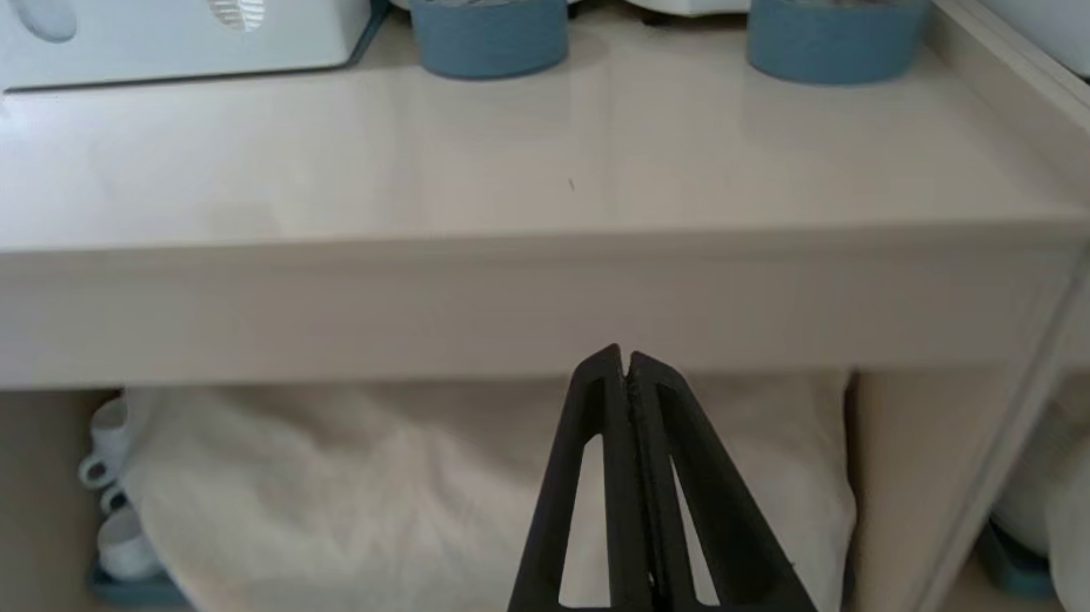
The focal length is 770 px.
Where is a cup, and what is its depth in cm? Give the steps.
Location: (127, 553)
Edge pixels: (107, 518), (137, 579)
Span in pixels = √((137 − 107)² + (579 − 518)²) = 68 px
Real span ≈ 7.1 cm
Distance = focal length × real span / span in pixels = 770 × 7.1 / 68 = 80.4 cm
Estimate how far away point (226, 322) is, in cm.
44.5
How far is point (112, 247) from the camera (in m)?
0.412
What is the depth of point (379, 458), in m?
0.700
